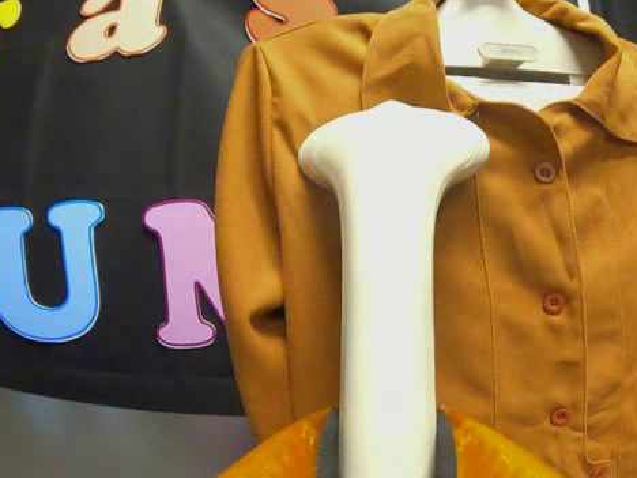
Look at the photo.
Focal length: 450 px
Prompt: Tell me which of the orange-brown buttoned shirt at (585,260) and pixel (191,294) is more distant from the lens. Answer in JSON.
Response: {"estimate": "pixel (191,294)"}

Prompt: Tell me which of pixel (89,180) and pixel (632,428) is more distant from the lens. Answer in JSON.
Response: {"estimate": "pixel (89,180)"}

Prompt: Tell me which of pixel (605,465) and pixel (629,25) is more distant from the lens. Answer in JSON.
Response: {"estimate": "pixel (629,25)"}

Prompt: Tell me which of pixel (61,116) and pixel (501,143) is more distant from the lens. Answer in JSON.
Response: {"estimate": "pixel (61,116)"}

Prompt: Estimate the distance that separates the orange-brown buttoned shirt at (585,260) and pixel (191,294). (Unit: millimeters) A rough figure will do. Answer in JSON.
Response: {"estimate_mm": 699}

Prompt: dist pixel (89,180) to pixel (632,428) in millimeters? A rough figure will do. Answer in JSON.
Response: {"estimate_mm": 928}

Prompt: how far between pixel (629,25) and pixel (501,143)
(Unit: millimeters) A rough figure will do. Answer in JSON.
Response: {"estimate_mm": 985}

